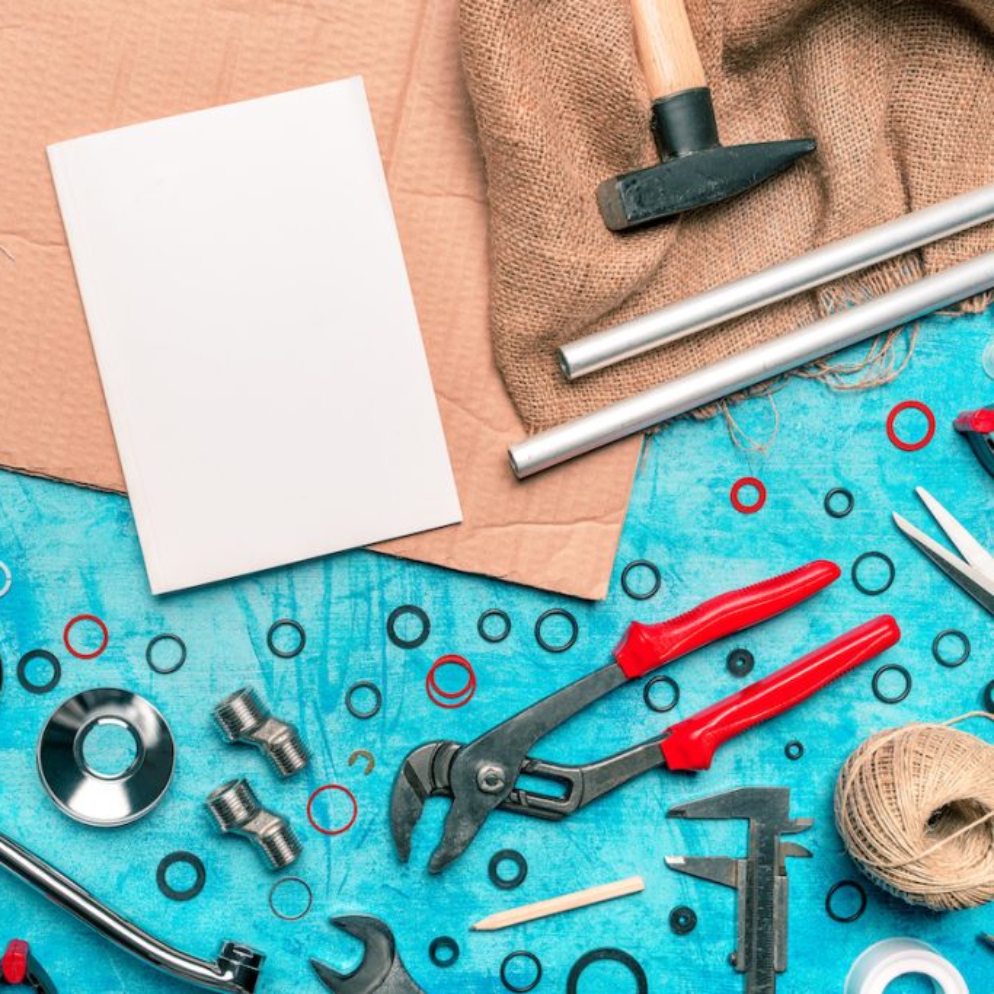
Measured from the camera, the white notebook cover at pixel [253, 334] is 0.85 metres away.
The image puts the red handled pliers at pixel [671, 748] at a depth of 0.85 metres.
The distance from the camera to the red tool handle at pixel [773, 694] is 0.86 metres.
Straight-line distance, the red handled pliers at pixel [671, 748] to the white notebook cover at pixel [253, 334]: 0.27 metres.
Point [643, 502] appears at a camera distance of 0.87 metres.
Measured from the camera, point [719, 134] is 0.85 metres away.
